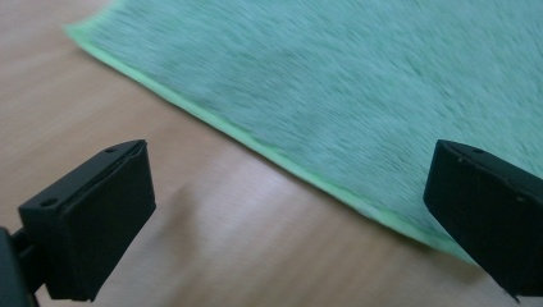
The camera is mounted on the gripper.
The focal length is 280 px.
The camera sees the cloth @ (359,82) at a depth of 13 cm.
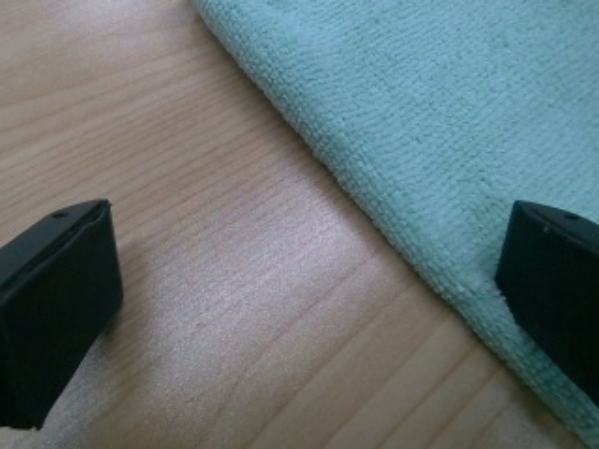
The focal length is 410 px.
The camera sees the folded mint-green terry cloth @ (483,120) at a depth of 10 cm.
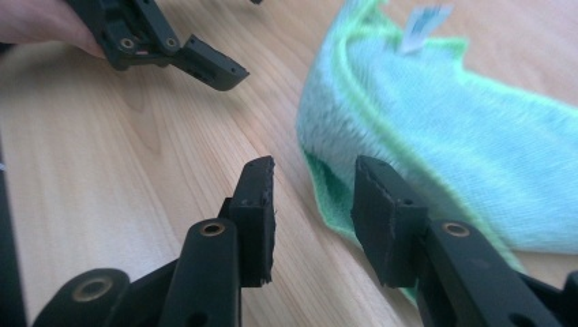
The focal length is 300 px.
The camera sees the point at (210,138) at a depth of 20 cm.
